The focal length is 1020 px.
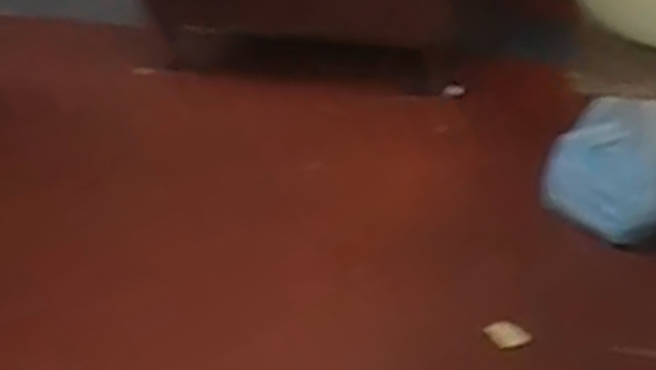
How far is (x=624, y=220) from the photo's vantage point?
80.87 inches

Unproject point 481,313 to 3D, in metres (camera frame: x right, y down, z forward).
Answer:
(0.297, 0.248, 1.947)

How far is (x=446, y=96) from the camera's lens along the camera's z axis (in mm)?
2430

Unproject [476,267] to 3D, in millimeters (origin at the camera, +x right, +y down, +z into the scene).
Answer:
(304, 169, 2056)

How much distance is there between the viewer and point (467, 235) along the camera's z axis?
2151 mm

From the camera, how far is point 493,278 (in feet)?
6.619

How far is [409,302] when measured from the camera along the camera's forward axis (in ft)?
6.909

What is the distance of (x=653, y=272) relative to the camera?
6.361 ft

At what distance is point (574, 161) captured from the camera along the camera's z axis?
7.016ft

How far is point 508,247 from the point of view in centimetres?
205.7

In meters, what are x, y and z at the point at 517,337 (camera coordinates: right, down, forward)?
(0.348, 0.280, 1.838)

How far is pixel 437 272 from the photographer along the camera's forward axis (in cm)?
213.2

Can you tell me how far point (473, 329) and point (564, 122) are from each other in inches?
21.12
